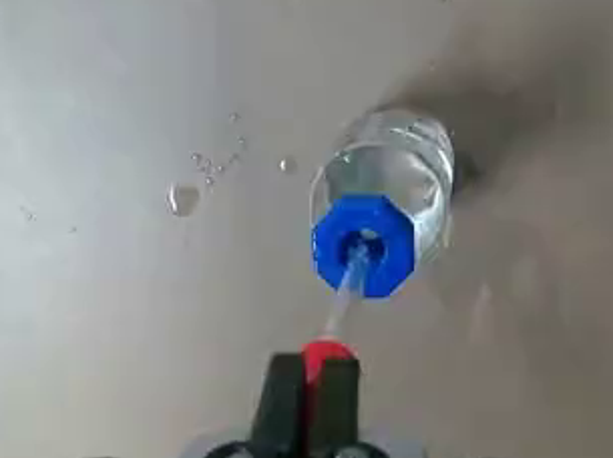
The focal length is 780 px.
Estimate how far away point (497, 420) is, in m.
0.392
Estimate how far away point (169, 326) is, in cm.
40.3
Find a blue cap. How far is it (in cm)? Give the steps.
Position in the image: (354, 219)
Edges: (312, 246), (413, 246)
Size in the image = 413 − 312 = 101 px
Real size ≈ 3.4 cm
Distance = focal length × real size ÷ size in the image = 780 × 3.4 ÷ 101 = 26.3 cm
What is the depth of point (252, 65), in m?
0.363
